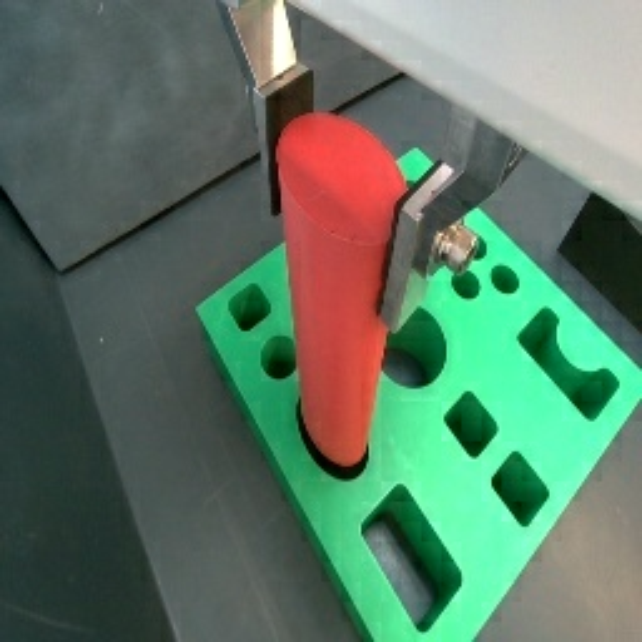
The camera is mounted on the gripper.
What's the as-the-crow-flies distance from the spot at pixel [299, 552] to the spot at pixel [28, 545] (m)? Just about 0.15 m.
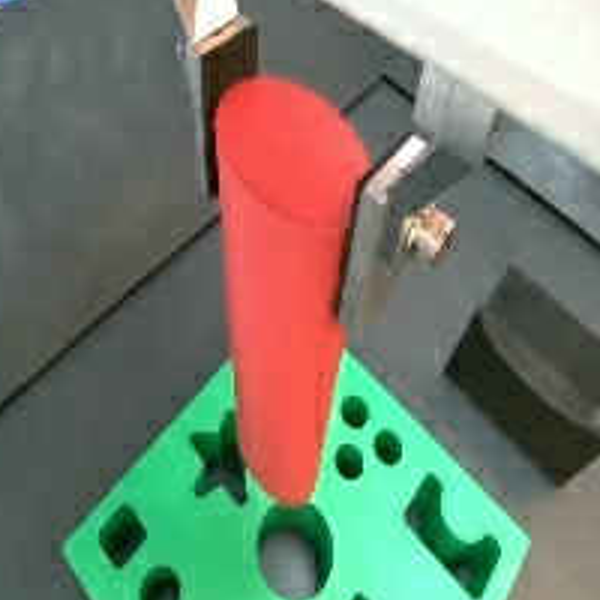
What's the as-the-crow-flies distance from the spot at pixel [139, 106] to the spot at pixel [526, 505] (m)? Just about 0.49 m.
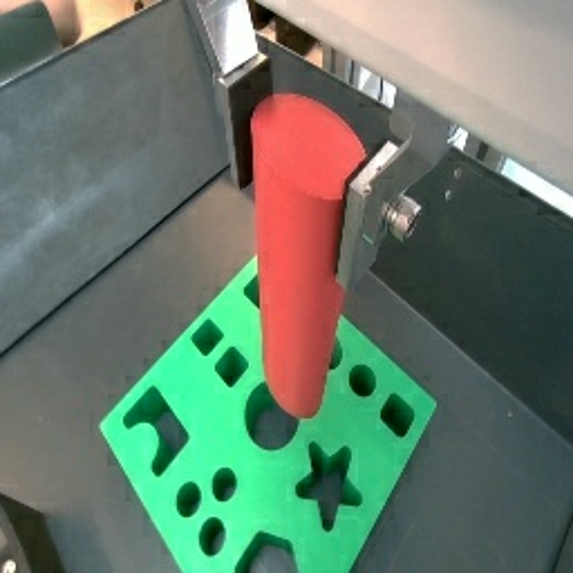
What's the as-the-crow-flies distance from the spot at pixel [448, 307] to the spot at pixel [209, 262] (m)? Just about 0.31 m.
